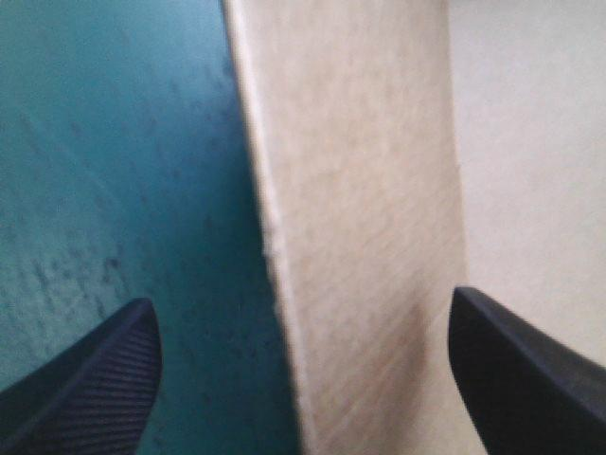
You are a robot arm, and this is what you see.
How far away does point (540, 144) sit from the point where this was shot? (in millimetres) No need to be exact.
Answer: 192
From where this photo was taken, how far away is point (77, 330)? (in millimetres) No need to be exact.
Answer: 191
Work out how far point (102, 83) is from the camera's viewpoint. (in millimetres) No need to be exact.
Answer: 177
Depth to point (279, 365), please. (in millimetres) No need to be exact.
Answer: 201
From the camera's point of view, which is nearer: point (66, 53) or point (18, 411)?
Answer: point (18, 411)
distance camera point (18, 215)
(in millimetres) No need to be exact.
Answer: 182
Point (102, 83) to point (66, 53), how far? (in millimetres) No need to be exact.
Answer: 16
